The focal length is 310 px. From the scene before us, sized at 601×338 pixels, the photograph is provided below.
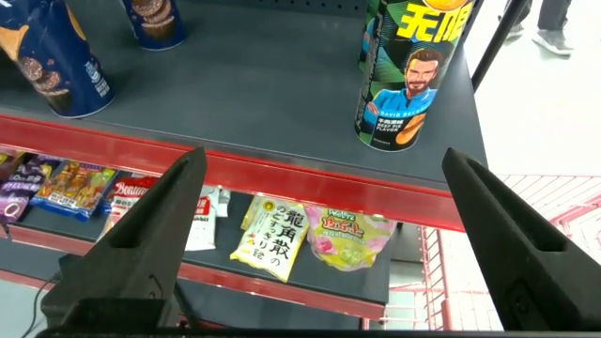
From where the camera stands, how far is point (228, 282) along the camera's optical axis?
664 mm

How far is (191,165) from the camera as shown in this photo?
0.107m

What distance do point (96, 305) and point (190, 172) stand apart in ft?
0.167

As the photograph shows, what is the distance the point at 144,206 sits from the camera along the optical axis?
86mm

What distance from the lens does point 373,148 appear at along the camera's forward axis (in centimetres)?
29.7

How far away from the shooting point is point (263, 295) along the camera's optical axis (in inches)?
25.92

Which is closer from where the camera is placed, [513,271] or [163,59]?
[513,271]

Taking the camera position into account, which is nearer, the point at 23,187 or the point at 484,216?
the point at 484,216

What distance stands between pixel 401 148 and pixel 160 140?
237 mm

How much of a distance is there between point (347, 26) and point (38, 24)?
369mm

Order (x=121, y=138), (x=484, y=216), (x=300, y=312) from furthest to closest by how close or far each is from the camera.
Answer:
1. (x=300, y=312)
2. (x=121, y=138)
3. (x=484, y=216)

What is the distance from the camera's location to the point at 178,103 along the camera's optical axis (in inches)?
13.25

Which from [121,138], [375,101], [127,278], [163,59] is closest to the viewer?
[127,278]

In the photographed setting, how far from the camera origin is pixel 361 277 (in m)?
0.641

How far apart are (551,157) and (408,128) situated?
1.935m

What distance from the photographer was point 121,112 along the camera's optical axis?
1.075ft

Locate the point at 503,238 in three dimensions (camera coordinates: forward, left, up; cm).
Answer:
(8.5, -5.8, -2.0)

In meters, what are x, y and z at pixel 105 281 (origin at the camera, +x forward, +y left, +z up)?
(0.066, 0.042, -0.024)

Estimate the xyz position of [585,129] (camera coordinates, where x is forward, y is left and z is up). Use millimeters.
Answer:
(1807, -1698, 235)

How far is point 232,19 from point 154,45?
0.129m

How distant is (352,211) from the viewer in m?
0.300

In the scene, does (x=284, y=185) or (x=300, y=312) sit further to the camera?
(x=300, y=312)

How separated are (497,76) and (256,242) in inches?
84.99
